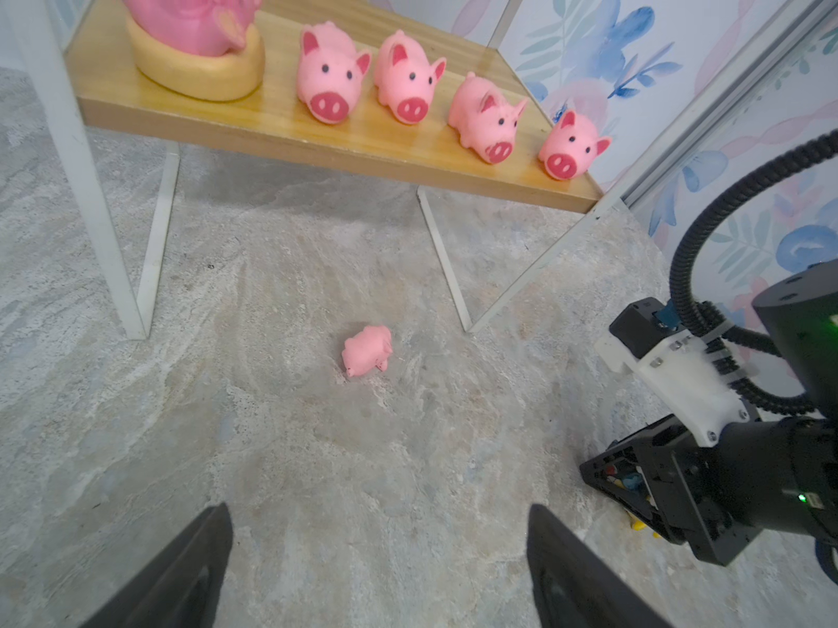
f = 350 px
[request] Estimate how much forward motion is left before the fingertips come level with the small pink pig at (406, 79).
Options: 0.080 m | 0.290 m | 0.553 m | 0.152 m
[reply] 0.152 m
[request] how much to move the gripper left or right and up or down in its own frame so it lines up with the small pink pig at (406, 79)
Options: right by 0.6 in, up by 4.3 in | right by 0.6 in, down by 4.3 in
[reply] right by 0.6 in, up by 4.3 in
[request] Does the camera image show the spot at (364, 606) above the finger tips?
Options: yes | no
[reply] no
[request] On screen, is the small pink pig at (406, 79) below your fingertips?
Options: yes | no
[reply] no
